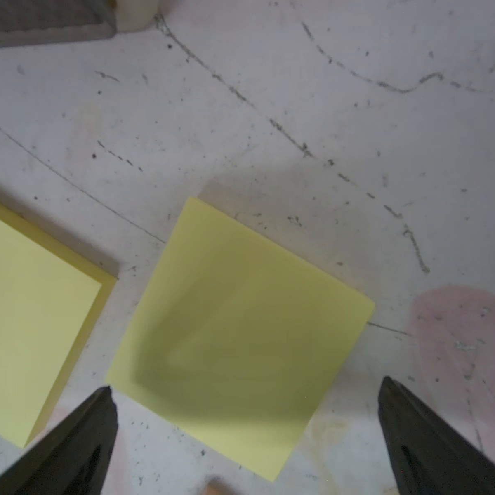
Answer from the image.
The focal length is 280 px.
**Question:** What's the camera's distance to the outermost yellow sticky note at x=242, y=334? [centimetres] Reply in plain English.
**Answer:** About 10.5 cm from the camera.

**Question:** Across and up/down, how far is the outermost yellow sticky note at x=242, y=334 from where the TCP is pointing? [centimetres] Reply in plain English.
**Answer:** I'd say 0.2 cm left and 1.2 cm up.

